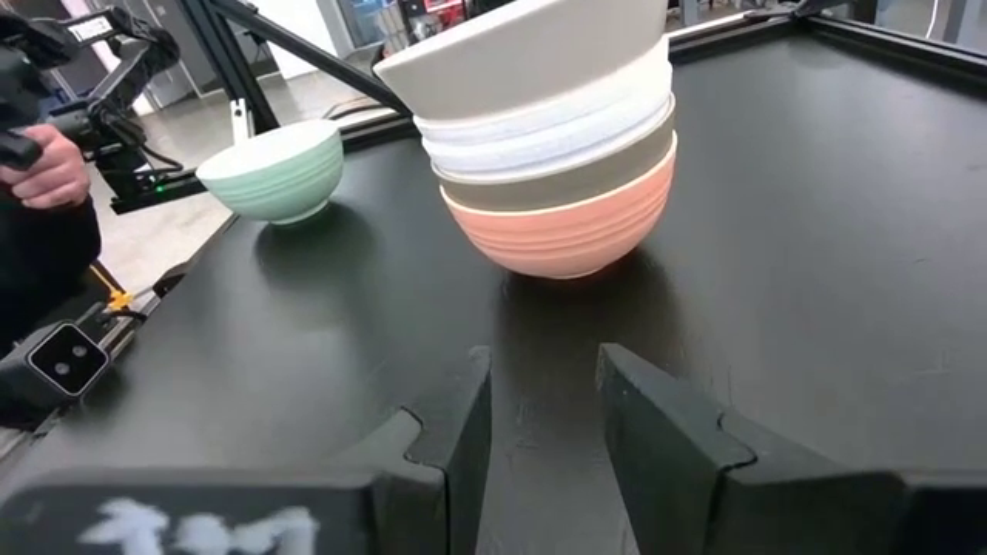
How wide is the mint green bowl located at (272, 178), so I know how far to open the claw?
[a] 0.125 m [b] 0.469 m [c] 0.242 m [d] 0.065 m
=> a
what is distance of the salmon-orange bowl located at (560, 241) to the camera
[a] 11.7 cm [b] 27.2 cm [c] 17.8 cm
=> b
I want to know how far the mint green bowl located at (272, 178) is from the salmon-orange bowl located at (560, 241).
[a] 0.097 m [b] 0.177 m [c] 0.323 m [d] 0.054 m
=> c
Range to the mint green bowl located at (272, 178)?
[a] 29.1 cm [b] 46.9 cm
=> b
